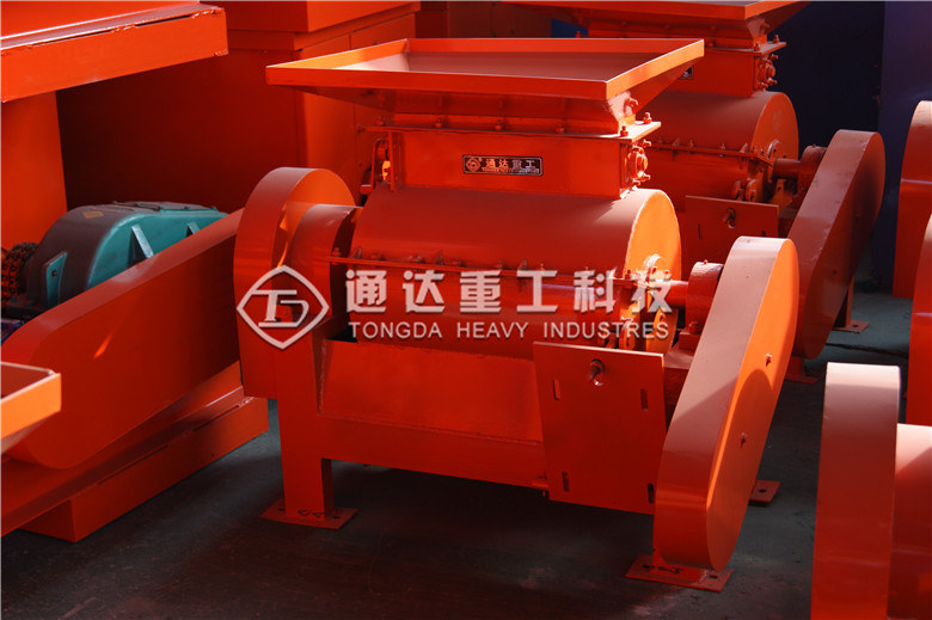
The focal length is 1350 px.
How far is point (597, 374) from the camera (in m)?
2.875
